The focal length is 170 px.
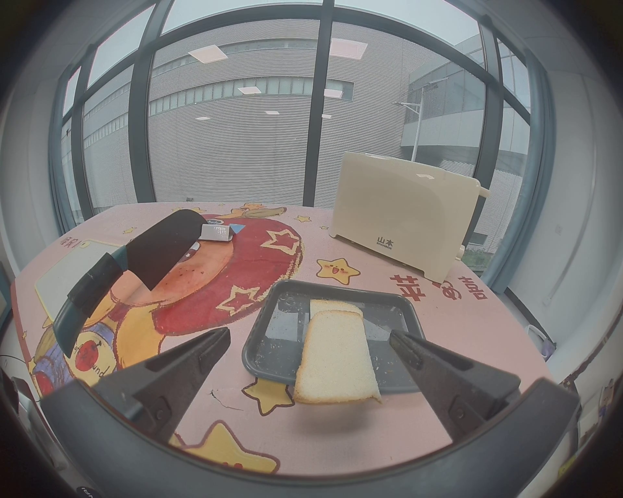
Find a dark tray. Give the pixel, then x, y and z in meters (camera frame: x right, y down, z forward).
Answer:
(272, 336), at (-0.034, 0.077, 0.139)

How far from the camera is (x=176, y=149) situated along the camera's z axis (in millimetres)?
1022

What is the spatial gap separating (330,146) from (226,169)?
0.784 metres

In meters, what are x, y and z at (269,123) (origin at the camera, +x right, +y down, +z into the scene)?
(-0.288, -0.874, 0.980)

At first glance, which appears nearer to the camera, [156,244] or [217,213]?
[156,244]

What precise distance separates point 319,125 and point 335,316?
108.8cm

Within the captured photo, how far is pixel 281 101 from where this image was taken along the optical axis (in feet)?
2.963

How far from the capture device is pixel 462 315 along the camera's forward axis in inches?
6.80

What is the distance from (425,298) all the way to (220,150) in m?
1.446

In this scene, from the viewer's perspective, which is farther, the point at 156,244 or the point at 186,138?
the point at 186,138

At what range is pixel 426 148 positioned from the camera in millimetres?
1001

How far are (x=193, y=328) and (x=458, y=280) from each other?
39.0 centimetres

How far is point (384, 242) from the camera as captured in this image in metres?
0.265

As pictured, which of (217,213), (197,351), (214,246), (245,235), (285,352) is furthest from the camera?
(217,213)

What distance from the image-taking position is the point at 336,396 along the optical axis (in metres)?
0.082

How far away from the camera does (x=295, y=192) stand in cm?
122.4

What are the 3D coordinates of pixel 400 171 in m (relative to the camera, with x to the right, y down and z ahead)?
(0.129, -0.114, 0.214)

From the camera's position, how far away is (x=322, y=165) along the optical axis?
3.502 ft
